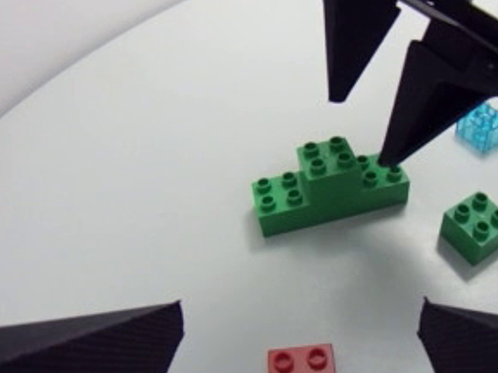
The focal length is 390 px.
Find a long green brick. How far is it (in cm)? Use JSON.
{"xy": [341, 187], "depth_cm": 22.7}
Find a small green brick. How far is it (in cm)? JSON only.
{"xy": [476, 228], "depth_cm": 20.0}
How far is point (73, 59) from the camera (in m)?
0.54
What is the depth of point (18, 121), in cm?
42.0
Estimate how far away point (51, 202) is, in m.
0.29
